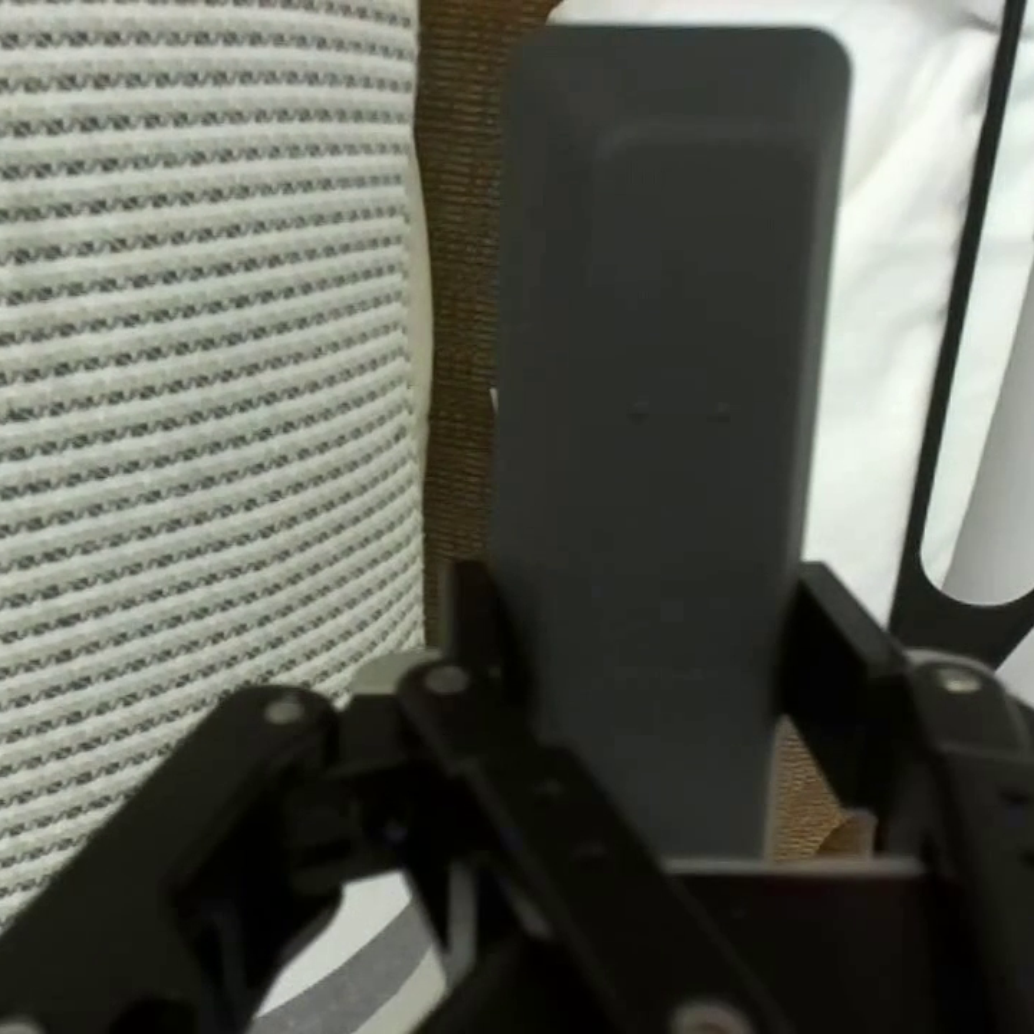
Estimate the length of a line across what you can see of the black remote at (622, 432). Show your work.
True span: about 4.3 cm
Endpoints: (496, 421), (810, 450)
Span in the image = sqrt((810 - 496)^2 + (450 - 421)^2) = 315 px
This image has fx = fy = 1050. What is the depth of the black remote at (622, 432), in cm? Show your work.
Depth = focal length * true span / span in the image = 1050 * 4.3 / 315 = 14.3 cm
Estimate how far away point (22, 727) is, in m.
0.22
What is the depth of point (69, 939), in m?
0.08
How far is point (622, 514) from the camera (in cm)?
14.6
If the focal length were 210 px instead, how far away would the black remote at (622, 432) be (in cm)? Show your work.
Depth = focal length * true span / span in the image = 210 * 4.3 / 315 = 2.9 cm
